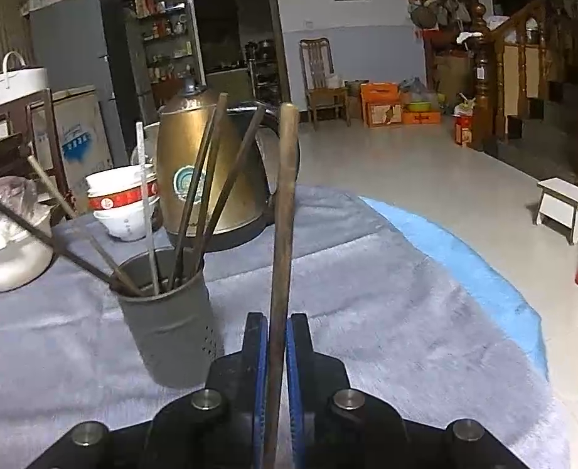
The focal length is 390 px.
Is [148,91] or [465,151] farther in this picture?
[148,91]

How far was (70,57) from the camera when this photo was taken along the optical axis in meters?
2.343

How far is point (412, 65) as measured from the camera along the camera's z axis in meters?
4.462

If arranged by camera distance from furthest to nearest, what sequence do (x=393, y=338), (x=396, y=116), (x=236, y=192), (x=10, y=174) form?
(x=396, y=116) > (x=10, y=174) > (x=236, y=192) > (x=393, y=338)

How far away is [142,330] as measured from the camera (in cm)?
27.7

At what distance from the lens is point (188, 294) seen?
277 millimetres

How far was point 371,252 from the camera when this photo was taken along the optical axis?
1.560 feet

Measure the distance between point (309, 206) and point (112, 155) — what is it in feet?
8.063

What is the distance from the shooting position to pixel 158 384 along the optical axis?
0.311 m

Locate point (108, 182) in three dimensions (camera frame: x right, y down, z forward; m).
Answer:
(-0.278, -0.080, 0.545)

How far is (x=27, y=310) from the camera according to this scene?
0.427 meters

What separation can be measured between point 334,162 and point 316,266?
8.505 feet

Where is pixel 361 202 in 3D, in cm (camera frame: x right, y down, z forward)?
(11.8, -5.2, 62.5)

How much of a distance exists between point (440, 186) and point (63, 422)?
7.764 ft

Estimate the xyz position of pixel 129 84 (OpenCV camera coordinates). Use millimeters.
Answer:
(-1367, -1289, 2948)

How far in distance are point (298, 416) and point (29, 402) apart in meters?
0.342

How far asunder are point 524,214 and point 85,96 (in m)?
2.713

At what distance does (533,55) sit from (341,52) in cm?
241.7

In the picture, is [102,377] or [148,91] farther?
[148,91]

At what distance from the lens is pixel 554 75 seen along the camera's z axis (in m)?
2.558

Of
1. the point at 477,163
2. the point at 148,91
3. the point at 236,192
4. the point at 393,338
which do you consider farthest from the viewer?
the point at 148,91

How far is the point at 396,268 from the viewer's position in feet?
1.423

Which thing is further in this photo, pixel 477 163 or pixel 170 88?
pixel 170 88
